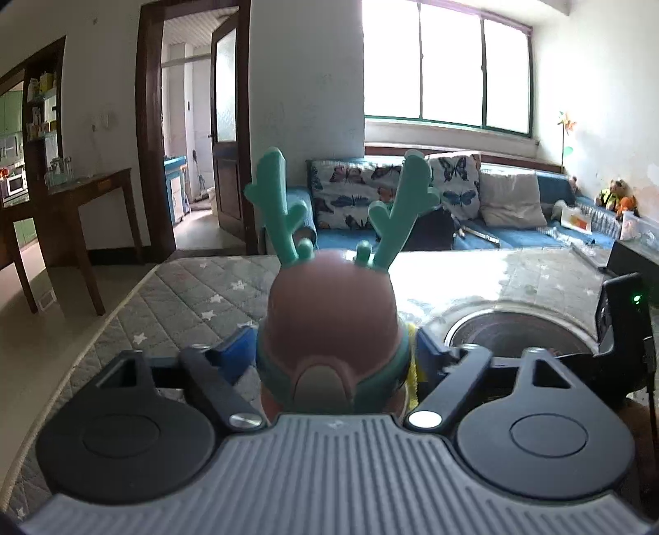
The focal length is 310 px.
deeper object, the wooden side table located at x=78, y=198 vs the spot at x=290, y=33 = The spot at x=290, y=33.
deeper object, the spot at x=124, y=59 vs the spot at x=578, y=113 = The spot at x=578, y=113.
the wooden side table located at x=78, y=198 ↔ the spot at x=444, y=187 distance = 2.2 m.
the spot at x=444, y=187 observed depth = 1.9 m.
